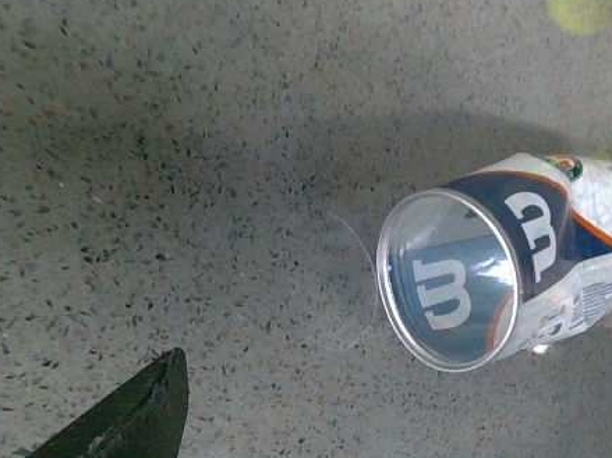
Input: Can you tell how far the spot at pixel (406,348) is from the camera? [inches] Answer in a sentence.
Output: The distance between the camera and the spot at pixel (406,348) comes out to 10.3 inches.
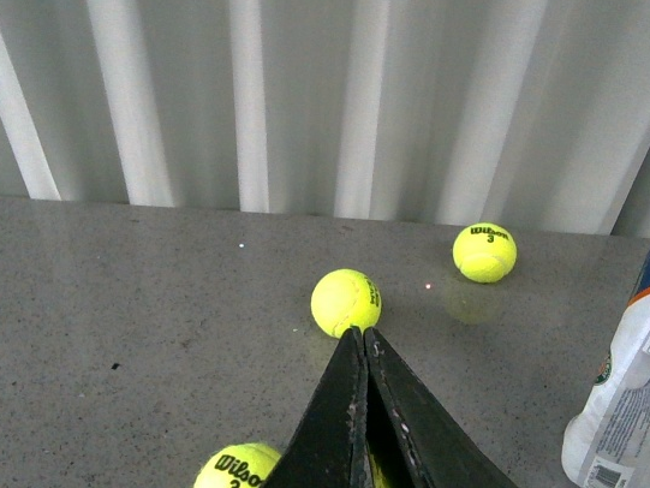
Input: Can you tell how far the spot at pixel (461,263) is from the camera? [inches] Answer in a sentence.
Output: The distance between the camera and the spot at pixel (461,263) comes out to 21.8 inches.
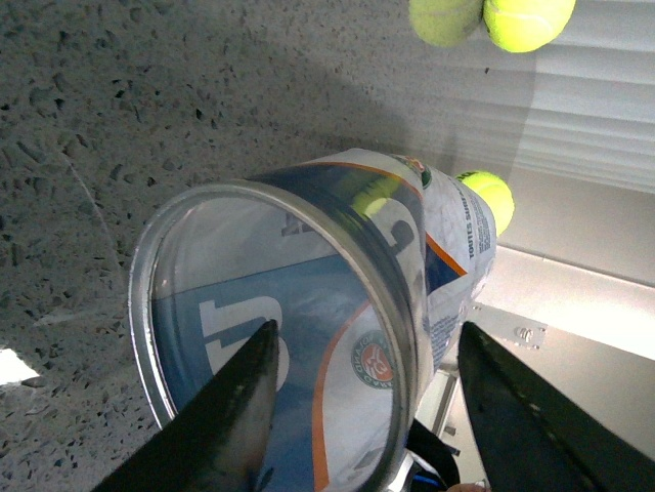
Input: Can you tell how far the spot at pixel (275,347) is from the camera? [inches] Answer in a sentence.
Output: The distance between the camera and the spot at pixel (275,347) comes out to 3.8 inches.
